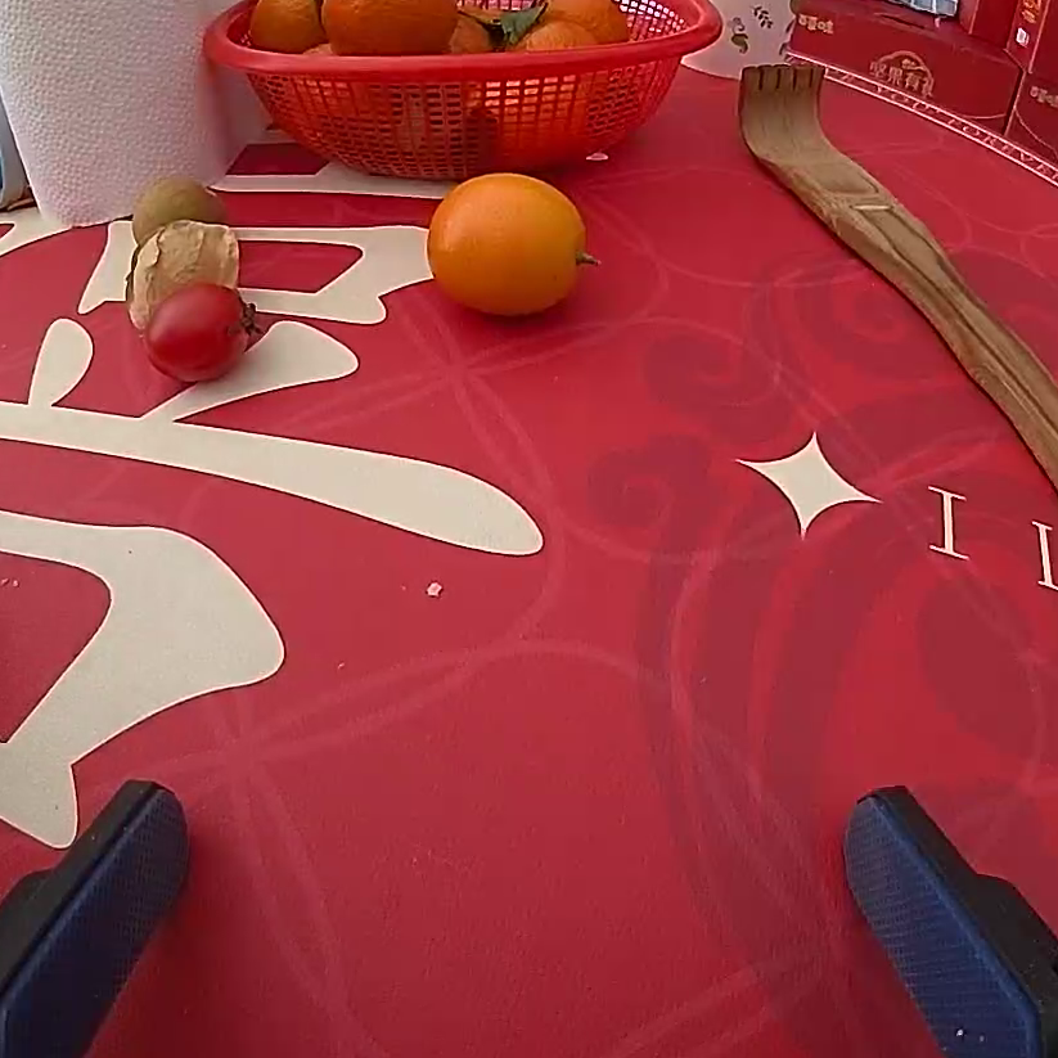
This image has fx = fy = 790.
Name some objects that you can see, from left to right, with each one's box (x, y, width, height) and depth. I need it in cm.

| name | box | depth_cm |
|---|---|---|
| dried physalis fruit | [126, 220, 113, 112] | 16.7 |
| dried physalis fruit | [131, 176, 94, 66] | 18.4 |
| red cherry tomato | [144, 282, 113, 101] | 15.9 |
| orange fruit | [427, 172, 160, 144] | 16.1 |
| orange fruit | [514, 18, 85, 33] | 21.7 |

